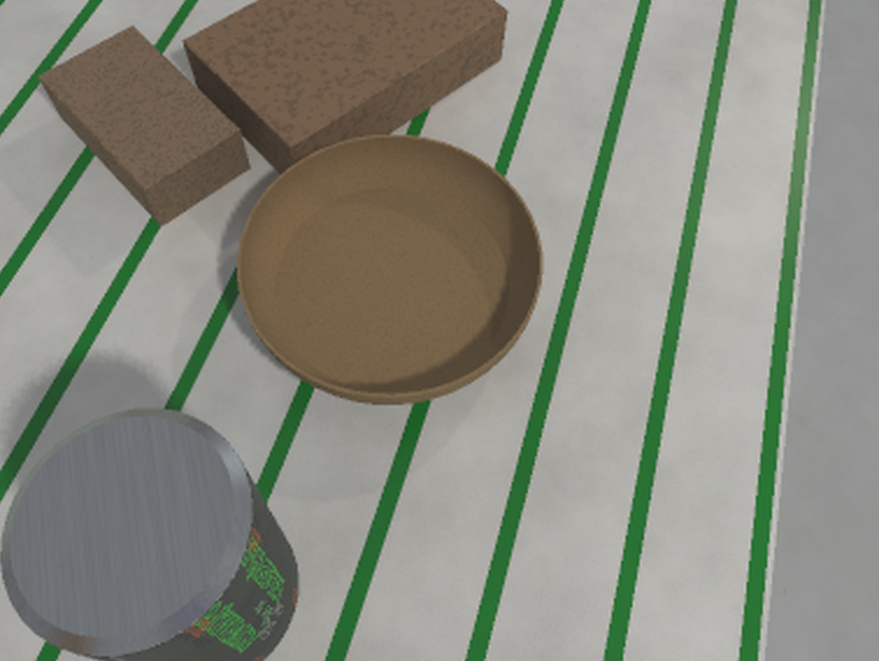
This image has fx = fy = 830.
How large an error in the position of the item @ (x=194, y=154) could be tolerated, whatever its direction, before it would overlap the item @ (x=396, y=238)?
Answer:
About 3.5 centimetres.
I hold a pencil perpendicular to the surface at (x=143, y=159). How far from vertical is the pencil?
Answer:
About 0 degrees.
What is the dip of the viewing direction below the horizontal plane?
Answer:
About 64 degrees.
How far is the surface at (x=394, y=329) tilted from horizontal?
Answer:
About 0 degrees.
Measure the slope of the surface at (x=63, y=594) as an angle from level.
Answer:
About 0 degrees.
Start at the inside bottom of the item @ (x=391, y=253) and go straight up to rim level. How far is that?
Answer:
About 2.6 centimetres.
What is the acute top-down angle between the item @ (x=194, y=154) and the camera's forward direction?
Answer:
About 47 degrees.
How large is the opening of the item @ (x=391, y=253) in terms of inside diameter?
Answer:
About 13.4 centimetres.
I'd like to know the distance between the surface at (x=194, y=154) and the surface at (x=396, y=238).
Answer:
About 10.4 centimetres.
